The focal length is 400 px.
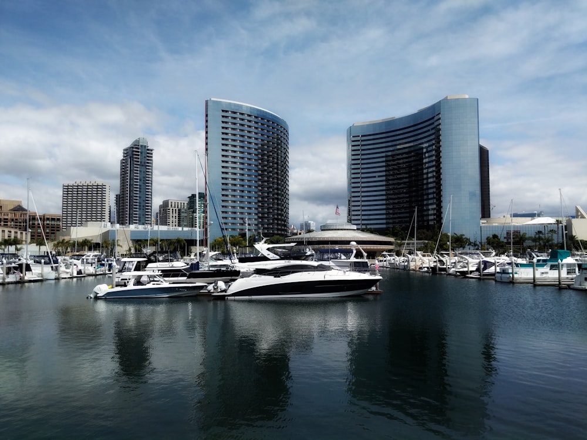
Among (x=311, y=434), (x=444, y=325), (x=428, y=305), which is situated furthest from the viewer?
(x=428, y=305)

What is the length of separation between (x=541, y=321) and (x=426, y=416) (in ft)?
75.1

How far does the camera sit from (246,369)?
2188 centimetres

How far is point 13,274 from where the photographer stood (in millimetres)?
71688

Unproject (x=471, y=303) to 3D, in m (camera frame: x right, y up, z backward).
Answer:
(19.42, -9.12, -44.12)

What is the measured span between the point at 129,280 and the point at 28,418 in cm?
3906

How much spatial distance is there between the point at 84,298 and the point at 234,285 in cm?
1958

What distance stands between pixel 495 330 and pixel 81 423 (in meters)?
27.7

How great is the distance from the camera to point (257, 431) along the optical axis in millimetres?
15109

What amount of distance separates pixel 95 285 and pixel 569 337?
221 feet

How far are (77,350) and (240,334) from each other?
35.4ft

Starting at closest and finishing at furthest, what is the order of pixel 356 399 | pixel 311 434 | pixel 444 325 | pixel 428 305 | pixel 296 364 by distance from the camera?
pixel 311 434, pixel 356 399, pixel 296 364, pixel 444 325, pixel 428 305

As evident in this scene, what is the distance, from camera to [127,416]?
53.3 feet

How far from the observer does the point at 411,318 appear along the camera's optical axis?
3638cm

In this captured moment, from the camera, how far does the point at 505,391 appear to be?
18.4 m

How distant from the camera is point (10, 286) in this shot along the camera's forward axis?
6569cm

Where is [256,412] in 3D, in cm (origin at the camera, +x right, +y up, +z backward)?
(-155, -797, -1678)

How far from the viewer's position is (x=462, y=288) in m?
58.9

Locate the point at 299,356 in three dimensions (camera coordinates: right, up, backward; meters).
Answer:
(0.33, -8.18, -24.16)

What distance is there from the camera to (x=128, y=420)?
15.9 metres

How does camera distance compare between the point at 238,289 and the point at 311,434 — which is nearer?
the point at 311,434

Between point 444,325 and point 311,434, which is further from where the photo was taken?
point 444,325

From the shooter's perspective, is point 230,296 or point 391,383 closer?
point 391,383
